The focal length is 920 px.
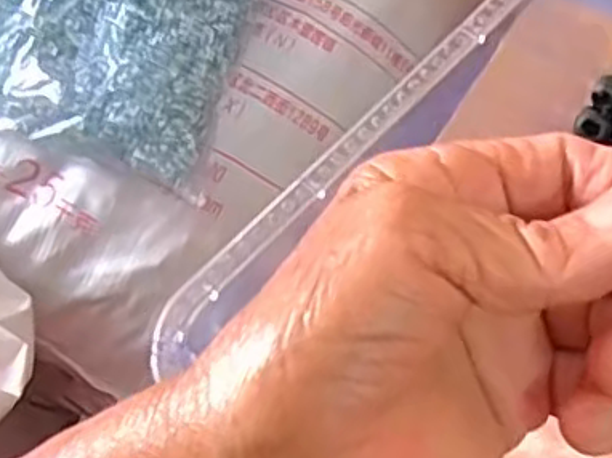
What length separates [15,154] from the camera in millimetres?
532

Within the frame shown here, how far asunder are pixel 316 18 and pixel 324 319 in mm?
431

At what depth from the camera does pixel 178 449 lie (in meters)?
0.195

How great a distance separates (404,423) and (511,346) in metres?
0.046

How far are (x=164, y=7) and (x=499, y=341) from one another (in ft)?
1.118

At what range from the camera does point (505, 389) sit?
0.225 metres

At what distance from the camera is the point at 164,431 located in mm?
198

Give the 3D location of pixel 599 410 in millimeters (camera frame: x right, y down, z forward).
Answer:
(63, 39, 204)

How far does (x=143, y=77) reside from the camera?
494 mm

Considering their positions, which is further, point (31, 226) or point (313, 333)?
point (31, 226)

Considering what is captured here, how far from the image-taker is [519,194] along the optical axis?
0.225m

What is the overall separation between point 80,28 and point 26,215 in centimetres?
11.4

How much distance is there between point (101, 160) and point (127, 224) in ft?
0.137

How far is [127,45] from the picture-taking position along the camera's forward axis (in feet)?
1.637

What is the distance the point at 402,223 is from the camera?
19.0cm

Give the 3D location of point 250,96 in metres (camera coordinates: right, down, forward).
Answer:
(-0.034, -0.080, 0.549)

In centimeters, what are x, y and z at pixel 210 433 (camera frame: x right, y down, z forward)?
(-2.0, 4.2, 19.2)

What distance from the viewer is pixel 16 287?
1.704 feet

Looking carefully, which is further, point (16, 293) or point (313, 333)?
point (16, 293)

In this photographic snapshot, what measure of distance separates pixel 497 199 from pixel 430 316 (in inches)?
1.78
